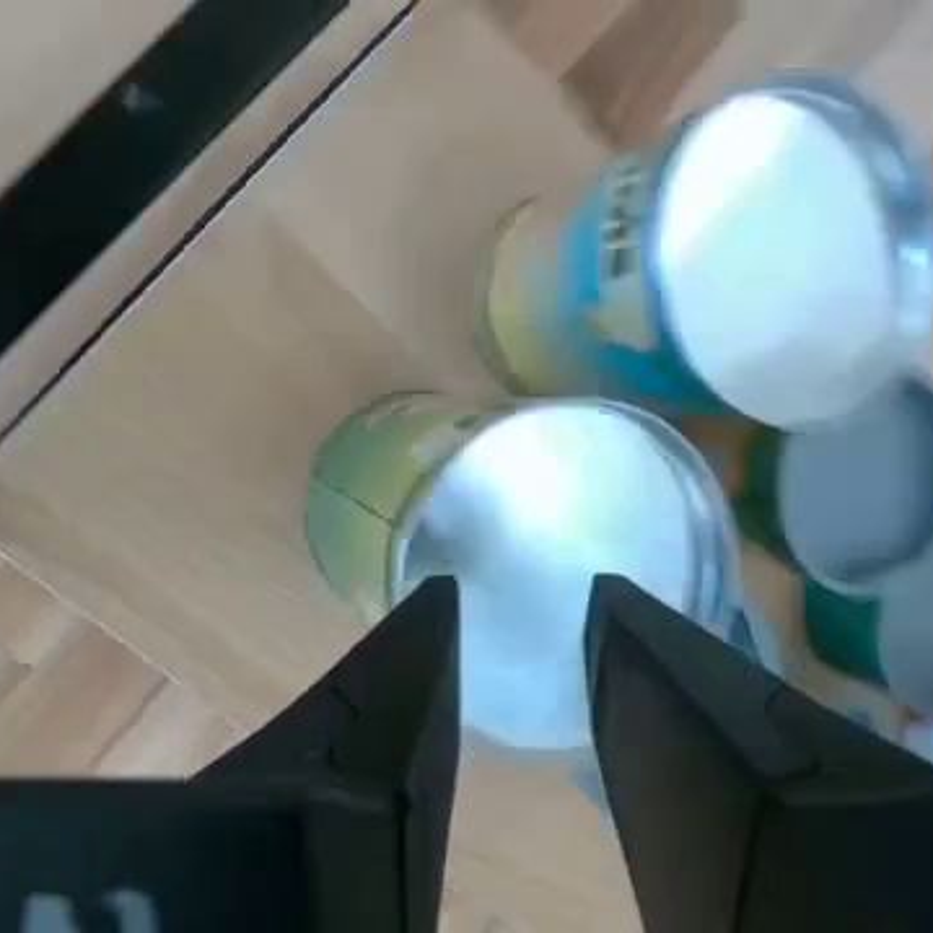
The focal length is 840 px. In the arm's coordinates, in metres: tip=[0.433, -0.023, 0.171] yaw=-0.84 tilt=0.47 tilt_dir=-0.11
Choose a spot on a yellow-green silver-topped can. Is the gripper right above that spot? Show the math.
Yellow-green silver-topped can: pixel (550, 561)
Spot straight below the gripper: (389, 550)
Error right in the image ≈ 0.021 m
Error up in the image ≈ 0.001 m
Image right, in the arm's axes = (cos(yaw), sin(yaw)) = (cos(-0.84), sin(-0.84)) = (0.667, -0.745)
Image up, in the arm's axes = (-sin(yaw), cos(yaw)) = (0.745, 0.667)
Move = error right × image right + error up × image up = 0.021 × (0.667, -0.745) + 0.001 × (0.745, 0.667) = (0.015, -0.015) m
New position = tip + move = (0.433, -0.023) + (0.015, -0.015) = (0.448, -0.038) m
Distance to move = √(0.015² + (-0.015)²) = 0.021 m
Lined up (within 0.02 m)? 0.021 ≥ 0.02, so no
